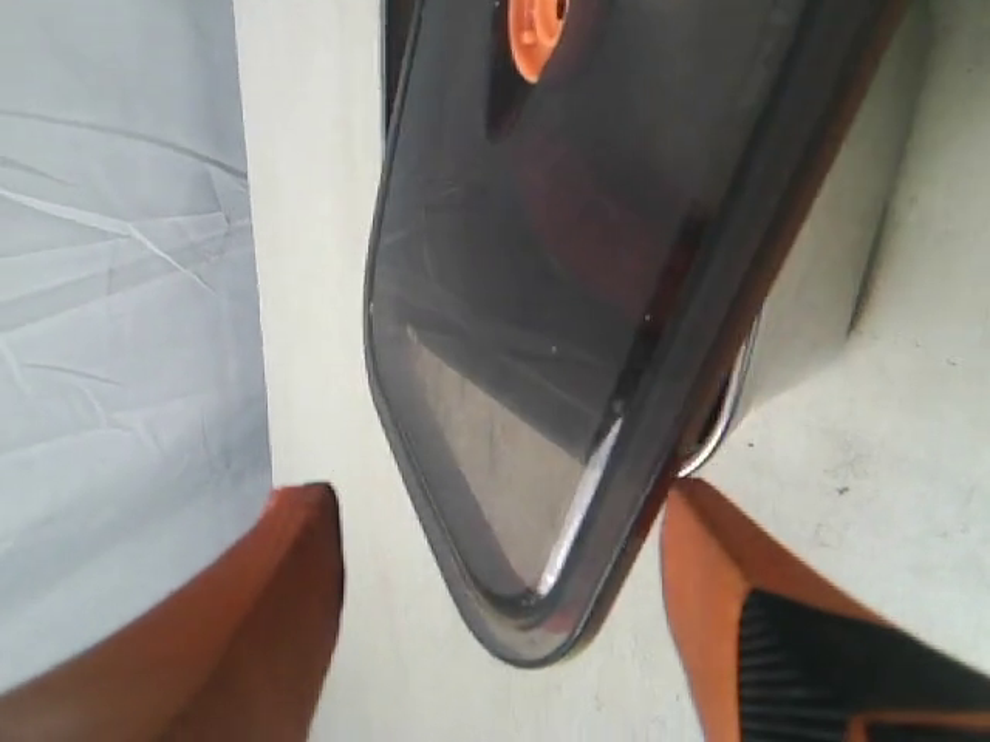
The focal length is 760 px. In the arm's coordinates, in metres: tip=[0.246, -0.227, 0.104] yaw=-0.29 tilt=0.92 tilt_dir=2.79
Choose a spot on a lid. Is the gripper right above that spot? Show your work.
Lid: pixel (672, 155)
Going straight down, the gripper lands at: (600, 497)
Gap right in the picture ≈ 0.002 m
Gap up in the picture ≈ 0.058 m
Picture right, in the arm's axes = (cos(yaw), sin(yaw)) = (cos(-0.29), sin(-0.29)) = (0.958, -0.286)
Picture up, in the arm's axes = (-sin(yaw), cos(yaw)) = (0.286, 0.958)
Move = gap right × picture right + gap up × picture up = 0.002 × (0.958, -0.286) + 0.058 × (0.286, 0.958) = (0.019, 0.055) m
Target = tip + move = (0.246, -0.227) + (0.019, 0.055) = (0.265, -0.172) m
Length of the move = √(0.019² + 0.055²) = 0.058 m
Lined up (within 0.02 m)? 0.058 ≥ 0.02, so no
